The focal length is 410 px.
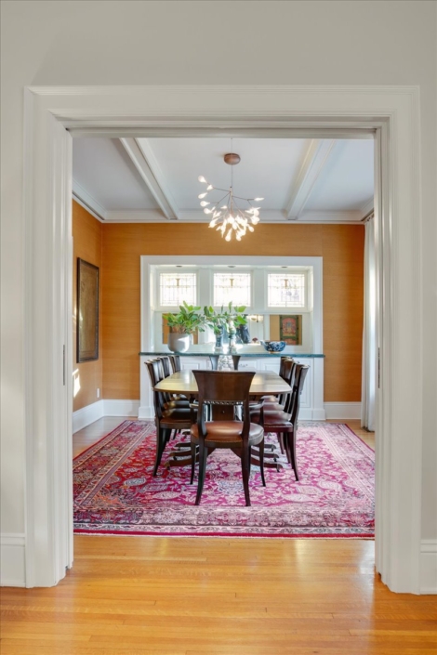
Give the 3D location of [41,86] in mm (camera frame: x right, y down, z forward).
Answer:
(-804, -1093, 1859)

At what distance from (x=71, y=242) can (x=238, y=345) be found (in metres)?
4.01

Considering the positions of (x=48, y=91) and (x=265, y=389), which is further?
(x=265, y=389)

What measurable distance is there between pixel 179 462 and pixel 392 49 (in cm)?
311

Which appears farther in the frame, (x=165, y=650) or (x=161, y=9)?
(x=161, y=9)

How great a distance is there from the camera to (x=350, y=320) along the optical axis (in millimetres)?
5781

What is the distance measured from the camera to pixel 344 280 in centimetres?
577

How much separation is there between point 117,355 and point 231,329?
5.91 ft

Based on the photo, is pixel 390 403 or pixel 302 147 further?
pixel 302 147

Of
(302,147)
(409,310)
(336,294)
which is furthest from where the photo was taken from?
(336,294)

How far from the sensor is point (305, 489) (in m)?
3.06

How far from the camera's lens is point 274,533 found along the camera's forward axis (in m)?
2.35

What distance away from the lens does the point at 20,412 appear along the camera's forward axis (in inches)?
73.3

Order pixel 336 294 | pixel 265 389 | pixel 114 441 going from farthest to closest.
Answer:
pixel 336 294 → pixel 114 441 → pixel 265 389

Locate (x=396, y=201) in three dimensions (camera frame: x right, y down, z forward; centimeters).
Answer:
(80, -57, 184)

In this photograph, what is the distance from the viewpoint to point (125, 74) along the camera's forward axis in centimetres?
188

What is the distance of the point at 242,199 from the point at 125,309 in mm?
2249

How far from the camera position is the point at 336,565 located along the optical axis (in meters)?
2.03

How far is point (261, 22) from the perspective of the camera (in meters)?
1.86

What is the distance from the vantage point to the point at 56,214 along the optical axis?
190 cm

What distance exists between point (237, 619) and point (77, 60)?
8.21 ft

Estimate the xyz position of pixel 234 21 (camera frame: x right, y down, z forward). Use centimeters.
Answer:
(7, -139, 186)

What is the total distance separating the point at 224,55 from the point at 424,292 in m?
1.40
